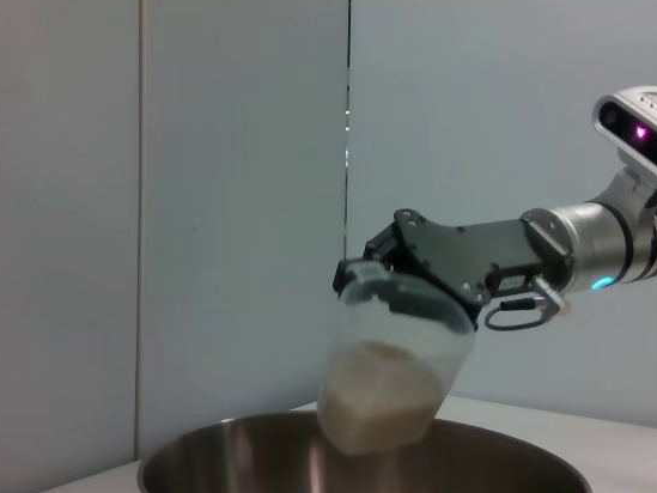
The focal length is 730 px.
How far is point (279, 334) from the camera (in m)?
0.860
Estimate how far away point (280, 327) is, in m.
0.862
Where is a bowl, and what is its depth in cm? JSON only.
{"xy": [267, 469], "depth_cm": 44.2}
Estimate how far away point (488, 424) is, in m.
0.773
